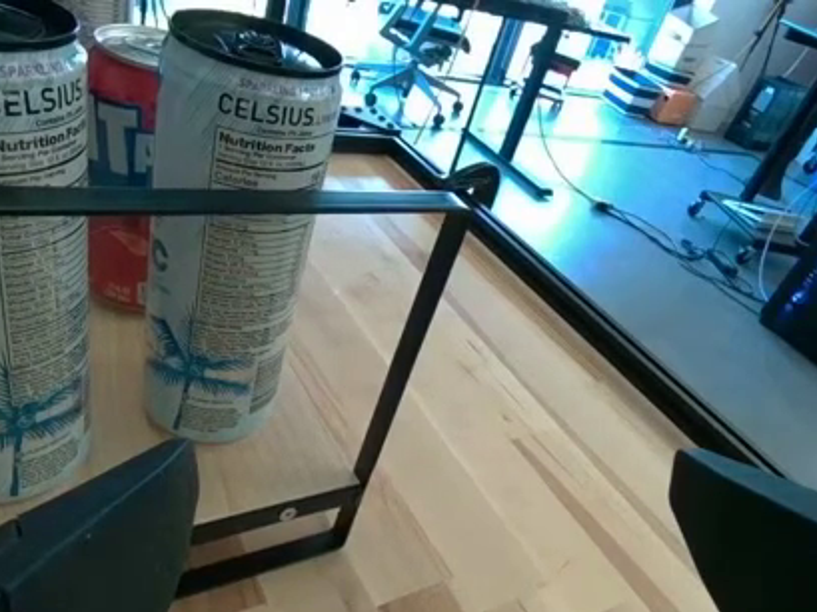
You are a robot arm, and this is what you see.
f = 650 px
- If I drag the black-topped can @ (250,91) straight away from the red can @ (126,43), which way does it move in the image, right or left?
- Right.
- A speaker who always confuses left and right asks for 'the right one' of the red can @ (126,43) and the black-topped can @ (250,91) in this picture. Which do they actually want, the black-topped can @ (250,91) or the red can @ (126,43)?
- The red can.
